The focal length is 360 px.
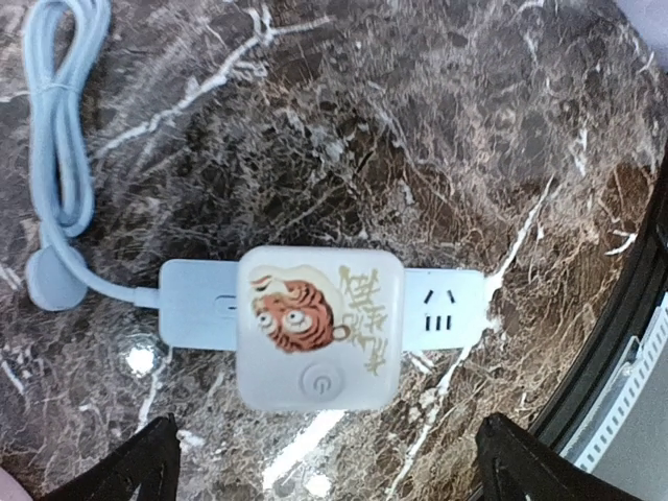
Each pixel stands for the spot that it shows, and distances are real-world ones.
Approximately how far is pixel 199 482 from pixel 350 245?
0.587 ft

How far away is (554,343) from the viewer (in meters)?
0.23

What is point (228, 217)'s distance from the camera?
194 millimetres

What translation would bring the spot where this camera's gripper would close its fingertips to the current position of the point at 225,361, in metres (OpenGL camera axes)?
(-0.059, -0.008, -0.100)

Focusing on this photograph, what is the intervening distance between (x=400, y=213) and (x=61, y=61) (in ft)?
0.83

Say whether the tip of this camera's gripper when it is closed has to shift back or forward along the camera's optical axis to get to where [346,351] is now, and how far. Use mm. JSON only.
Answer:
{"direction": "forward", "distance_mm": 22}

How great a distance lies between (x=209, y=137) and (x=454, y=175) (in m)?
0.15

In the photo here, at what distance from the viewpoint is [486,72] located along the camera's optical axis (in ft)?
0.73

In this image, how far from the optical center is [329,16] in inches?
8.08

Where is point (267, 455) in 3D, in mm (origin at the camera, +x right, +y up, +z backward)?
(-35, -125, -194)

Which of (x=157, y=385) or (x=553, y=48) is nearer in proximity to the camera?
(x=157, y=385)

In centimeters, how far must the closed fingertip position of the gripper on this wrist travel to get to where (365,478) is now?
14.8

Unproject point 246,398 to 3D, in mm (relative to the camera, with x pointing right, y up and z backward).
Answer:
(-26, -49, -111)

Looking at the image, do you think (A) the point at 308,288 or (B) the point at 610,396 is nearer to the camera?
(A) the point at 308,288

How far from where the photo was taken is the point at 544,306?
226 mm

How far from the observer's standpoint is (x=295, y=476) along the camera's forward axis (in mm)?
196

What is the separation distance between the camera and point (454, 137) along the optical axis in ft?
0.71

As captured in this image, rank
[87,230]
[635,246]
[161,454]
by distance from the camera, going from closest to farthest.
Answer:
1. [161,454]
2. [87,230]
3. [635,246]

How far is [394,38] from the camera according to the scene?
212 millimetres

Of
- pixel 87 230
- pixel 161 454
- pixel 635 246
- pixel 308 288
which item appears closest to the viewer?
pixel 161 454

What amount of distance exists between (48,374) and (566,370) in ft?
1.22

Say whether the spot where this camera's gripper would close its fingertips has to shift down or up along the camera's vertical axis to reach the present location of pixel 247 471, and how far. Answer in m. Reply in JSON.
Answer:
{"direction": "down", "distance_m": 0.083}

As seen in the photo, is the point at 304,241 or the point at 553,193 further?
the point at 553,193

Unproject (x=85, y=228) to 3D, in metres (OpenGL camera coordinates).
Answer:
(-0.136, 0.013, -0.171)

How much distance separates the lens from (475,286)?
0.19 m

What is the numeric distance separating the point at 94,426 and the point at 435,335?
0.712 ft

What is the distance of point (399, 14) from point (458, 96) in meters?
0.07
